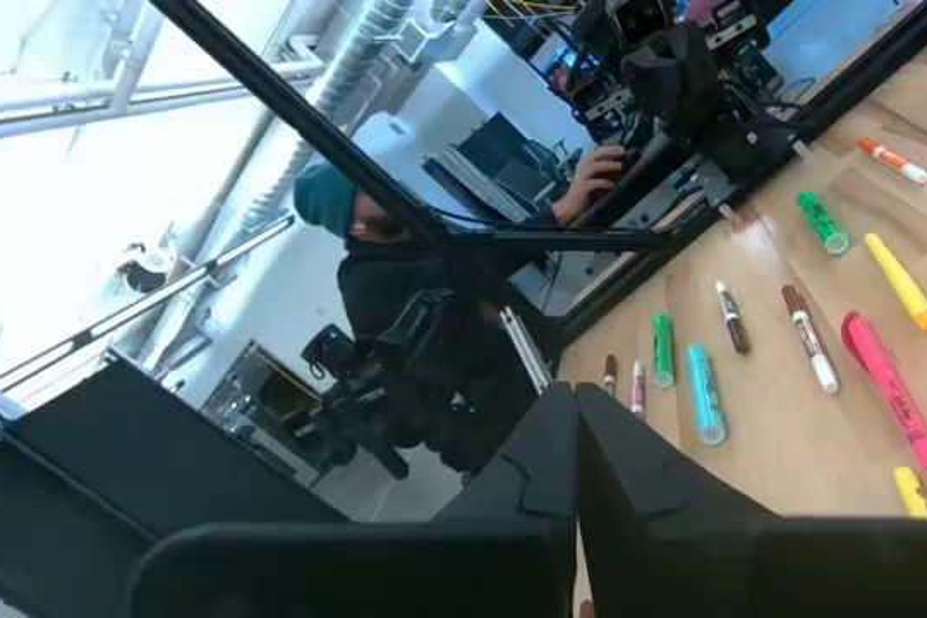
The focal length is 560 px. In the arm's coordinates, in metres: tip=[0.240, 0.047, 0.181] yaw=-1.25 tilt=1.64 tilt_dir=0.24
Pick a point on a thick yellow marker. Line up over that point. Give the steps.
Thick yellow marker: pixel (912, 299)
Going straight down, the gripper lands: below the image
Gap right in the image ≈ 0.133 m
Gap up in the image ≈ 0.222 m
Image right, in the arm's axes = (cos(yaw), sin(yaw)) = (cos(-1.25), sin(-1.25)) = (0.315, -0.949)
Image up, in the arm's axes = (-sin(yaw), cos(yaw)) = (0.949, 0.315)
Move = gap right × image right + gap up × image up = 0.133 × (0.315, -0.949) + 0.222 × (0.949, 0.315) = (0.253, -0.056) m
Target = tip + move = (0.240, 0.047) + (0.253, -0.056) = (0.493, -0.009) m
Distance to move = √(0.253² + (-0.056)²) = 0.259 m
Lined up already (within 0.02 m)? 0.259 ≥ 0.02, so no
